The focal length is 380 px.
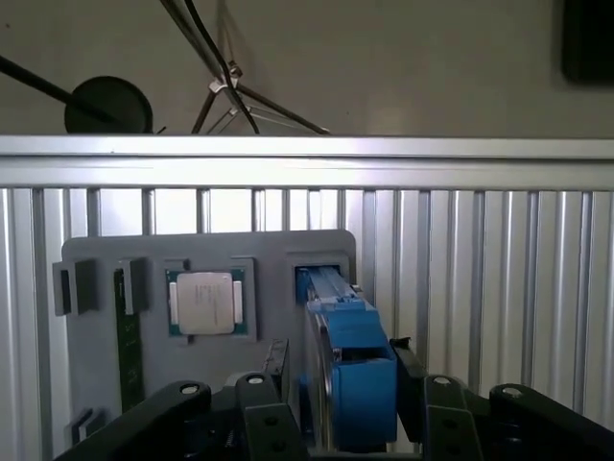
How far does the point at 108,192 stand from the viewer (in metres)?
0.274

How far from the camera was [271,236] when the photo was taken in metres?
0.265

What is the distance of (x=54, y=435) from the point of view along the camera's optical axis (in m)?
0.267

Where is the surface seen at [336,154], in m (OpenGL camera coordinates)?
(0.021, 0.059, -0.277)

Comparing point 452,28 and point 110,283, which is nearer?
point 110,283

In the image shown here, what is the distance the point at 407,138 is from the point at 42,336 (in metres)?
0.298

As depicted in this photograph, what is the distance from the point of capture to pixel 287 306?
0.863 feet

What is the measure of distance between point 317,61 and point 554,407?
114.1cm

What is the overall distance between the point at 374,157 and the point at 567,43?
123.8cm

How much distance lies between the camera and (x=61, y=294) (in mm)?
244

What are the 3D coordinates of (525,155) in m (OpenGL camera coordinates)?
(0.162, 0.060, -0.279)

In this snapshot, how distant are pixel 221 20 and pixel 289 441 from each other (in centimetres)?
124.2

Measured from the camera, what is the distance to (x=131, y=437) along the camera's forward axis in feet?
0.276

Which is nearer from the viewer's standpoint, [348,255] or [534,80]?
[348,255]

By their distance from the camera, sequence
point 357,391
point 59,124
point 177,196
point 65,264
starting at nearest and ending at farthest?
1. point 357,391
2. point 65,264
3. point 177,196
4. point 59,124

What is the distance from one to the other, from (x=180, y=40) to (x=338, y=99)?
479 mm

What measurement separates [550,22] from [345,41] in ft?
2.035

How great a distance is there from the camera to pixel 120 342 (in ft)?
0.828

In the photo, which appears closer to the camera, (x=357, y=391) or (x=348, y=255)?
(x=357, y=391)

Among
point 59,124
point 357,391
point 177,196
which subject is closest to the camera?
point 357,391

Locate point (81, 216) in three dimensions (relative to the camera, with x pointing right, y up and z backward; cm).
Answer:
(-16.3, 1.4, -27.2)

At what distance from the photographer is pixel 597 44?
108.3 cm

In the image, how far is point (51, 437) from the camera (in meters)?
0.267
